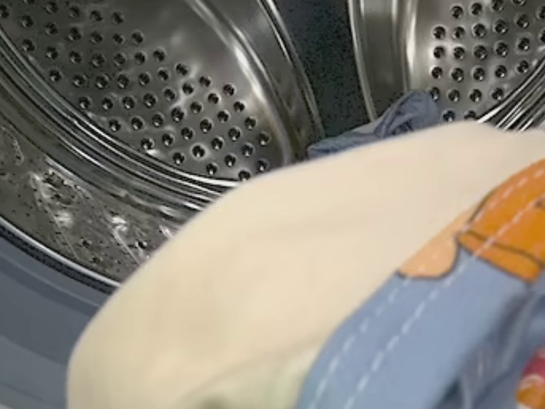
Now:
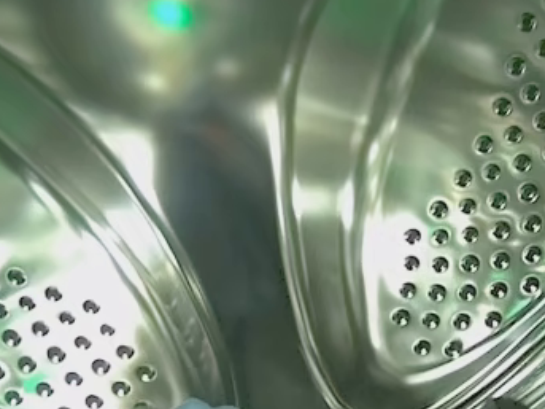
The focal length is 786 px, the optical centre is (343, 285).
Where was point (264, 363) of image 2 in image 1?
[341, 121]
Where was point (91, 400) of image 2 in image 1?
[227, 159]
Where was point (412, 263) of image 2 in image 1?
[441, 51]
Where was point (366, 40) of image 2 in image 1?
out of view
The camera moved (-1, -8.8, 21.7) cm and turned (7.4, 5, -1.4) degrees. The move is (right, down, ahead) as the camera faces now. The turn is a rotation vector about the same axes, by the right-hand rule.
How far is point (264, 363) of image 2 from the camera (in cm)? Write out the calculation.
Match in image 1: (341, 121)
Lens distortion: small
Without the rotation = (341, 121) rotated by (-7.4, -5, 1.4) degrees = (276, 224)
Parallax in y = 224 − 363 = -139 px
Pixels from centre = 224 − 285 = -61 px
Depth = (focal length × move down − pixels from centre × move ahead) / parallax = (786 × (-8.8) − (-61) × 21.7) / (-139) = (-6916.8 − (-1323.7)) / (-139) = -5593.1 / (-139) = 40.2 cm
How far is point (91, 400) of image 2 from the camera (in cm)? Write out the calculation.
Match in image 1: (227, 159)
Lens distortion: small
Without the rotation = (227, 159) rotated by (-7.4, -5, 1.4) degrees = (160, 257)
Parallax in y = 257 − 400 = -143 px
Pixels from centre = 257 − 285 = -28 px
Depth = (focal length × move down − pixels from centre × move ahead) / parallax = (786 × (-8.8) − (-28) × 21.7) / (-143) = (-6916.8 − (-607.6)) / (-143) = -6309.2 / (-143) = 44.1 cm
